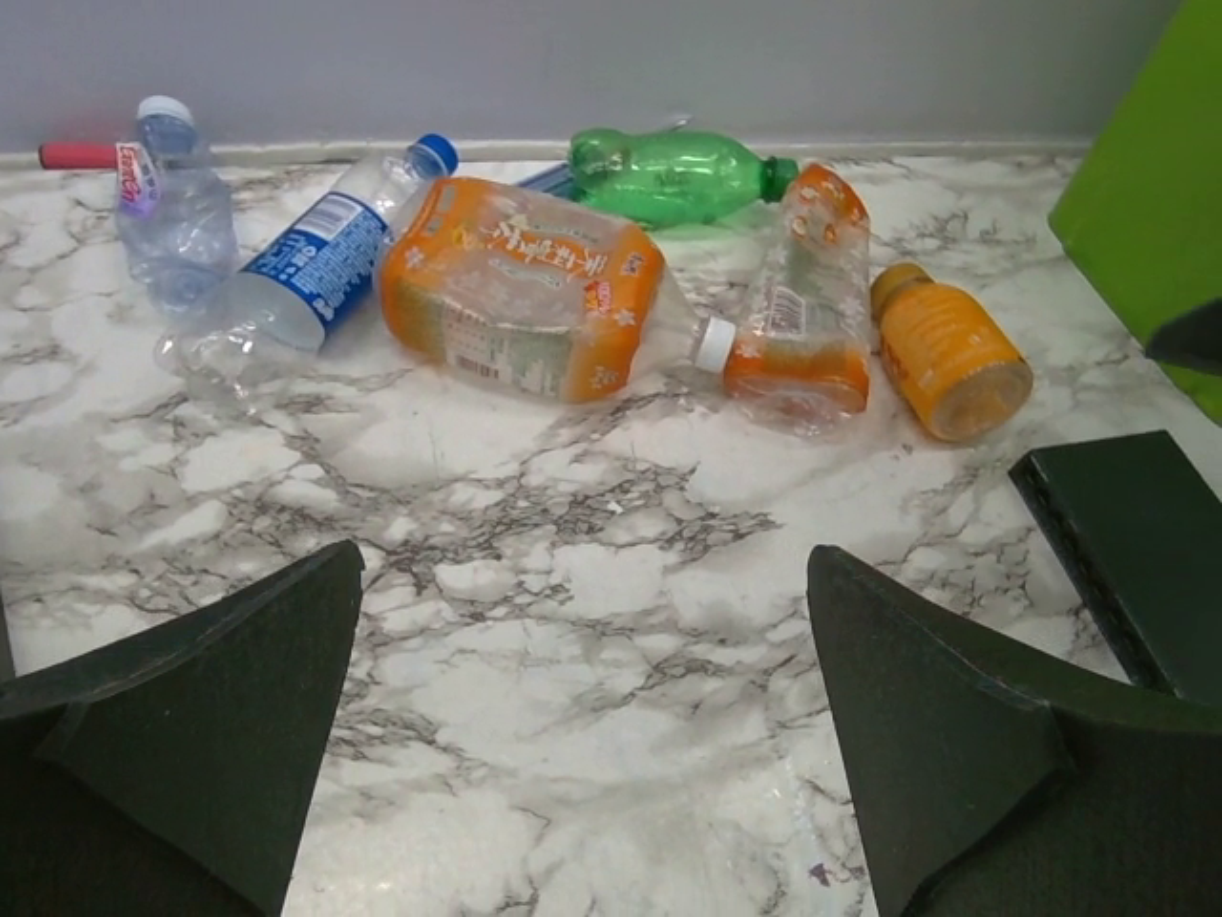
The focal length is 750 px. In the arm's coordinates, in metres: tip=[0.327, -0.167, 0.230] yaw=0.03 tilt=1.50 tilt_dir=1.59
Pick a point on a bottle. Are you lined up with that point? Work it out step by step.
Bottle: pixel (951, 363)
Going straight down, the gripper lands at: (537, 799)
Offset right in the picture ≈ 0.216 m
Offset up in the picture ≈ 0.217 m
Picture right, in the arm's axes = (cos(yaw), sin(yaw)) = (cos(0.03), sin(0.03)) = (1.000, 0.030)
Picture up, in the arm's axes = (-sin(yaw), cos(yaw)) = (-0.030, 1.000)
Move = offset right · picture right + offset up · picture up = 0.216 · (1.000, 0.030) + 0.217 · (-0.030, 1.000) = (0.209, 0.223) m
Goal = tip + move = (0.327, -0.167) + (0.209, 0.223) = (0.536, 0.056) m
Length of the move = √(0.209² + 0.223²) = 0.306 m
Lined up (within 0.02 m)? 0.306 ≥ 0.02, so no
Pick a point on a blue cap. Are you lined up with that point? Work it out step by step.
Blue cap: pixel (430, 142)
Going straight down, the gripper lands at: (537, 799)
Offset right in the picture ≈ -0.094 m
Offset up in the picture ≈ 0.387 m
Picture right, in the arm's axes = (cos(yaw), sin(yaw)) = (cos(0.03), sin(0.03)) = (1.000, 0.030)
Picture up, in the arm's axes = (-sin(yaw), cos(yaw)) = (-0.030, 1.000)
Move = offset right · picture right + offset up · picture up = -0.094 · (1.000, 0.030) + 0.387 · (-0.030, 1.000) = (-0.106, 0.384) m
Goal = tip + move = (0.327, -0.167) + (-0.106, 0.384) = (0.221, 0.217) m
Length of the move = √((-0.106)² + 0.384²) = 0.398 m
Lined up (within 0.02 m)? 0.398 ≥ 0.02, so no
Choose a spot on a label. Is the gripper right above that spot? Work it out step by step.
Label: pixel (319, 258)
Going straight down, the gripper lands at: (537, 799)
Offset right in the picture ≈ -0.136 m
Offset up in the picture ≈ 0.260 m
Picture right, in the arm's axes = (cos(yaw), sin(yaw)) = (cos(0.03), sin(0.03)) = (1.000, 0.030)
Picture up, in the arm's axes = (-sin(yaw), cos(yaw)) = (-0.030, 1.000)
Move = offset right · picture right + offset up · picture up = -0.136 · (1.000, 0.030) + 0.260 · (-0.030, 1.000) = (-0.144, 0.256) m
Goal = tip + move = (0.327, -0.167) + (-0.144, 0.256) = (0.183, 0.089) m
Length of the move = √((-0.144)² + 0.256²) = 0.294 m
Lined up (within 0.02 m)? 0.294 ≥ 0.02, so no
